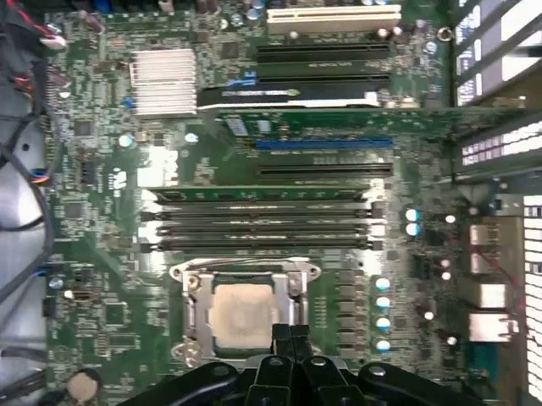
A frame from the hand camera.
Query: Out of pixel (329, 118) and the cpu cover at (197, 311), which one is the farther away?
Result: The cpu cover at (197, 311)
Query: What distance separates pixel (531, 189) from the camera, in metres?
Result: 0.181 metres
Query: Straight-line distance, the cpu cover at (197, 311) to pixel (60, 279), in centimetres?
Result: 10.2 centimetres
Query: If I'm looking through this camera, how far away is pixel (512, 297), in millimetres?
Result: 195 millimetres
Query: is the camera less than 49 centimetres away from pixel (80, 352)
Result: Yes
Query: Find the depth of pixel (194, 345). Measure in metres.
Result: 0.226 metres
